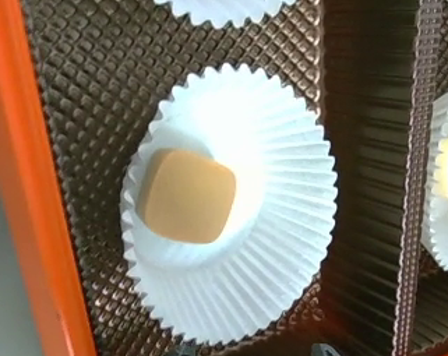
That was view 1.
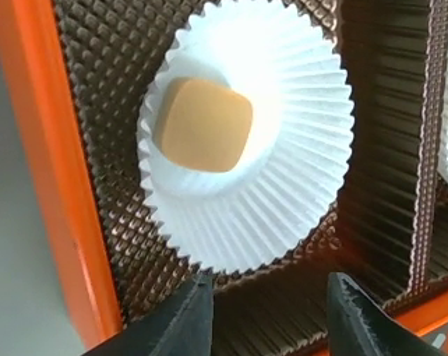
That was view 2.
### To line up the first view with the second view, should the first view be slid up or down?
up

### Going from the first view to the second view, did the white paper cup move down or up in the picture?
up

